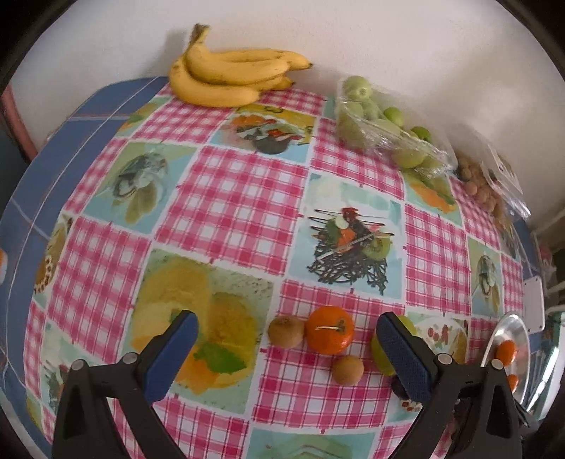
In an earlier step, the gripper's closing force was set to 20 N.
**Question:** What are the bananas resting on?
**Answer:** The bananas are resting on the table covered with a patterned tablecloth.

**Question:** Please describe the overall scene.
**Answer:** A table is covered with a cloth that combines pink and white checks with printed food images. A bunch of bananas and clear packages of produce sit toward the far side, while an orange fruit, a green fruit and small brown round items lie nearer the camera. Dark gripper fingers extend into the view from the bottom, and a metal bowl holding orange fruit is at the right.

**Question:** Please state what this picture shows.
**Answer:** The picture shows a table with a patchwork-patterned cloth, on which various fruits and other round items are arranged, with dark gripper fingers at the lower edge.

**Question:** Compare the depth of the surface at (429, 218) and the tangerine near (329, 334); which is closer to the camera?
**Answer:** the tangerine near (329, 334)

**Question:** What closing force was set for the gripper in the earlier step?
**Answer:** The gripper's closing force was set to 20 N.

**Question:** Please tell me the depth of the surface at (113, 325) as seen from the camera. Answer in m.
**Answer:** 0.136 m

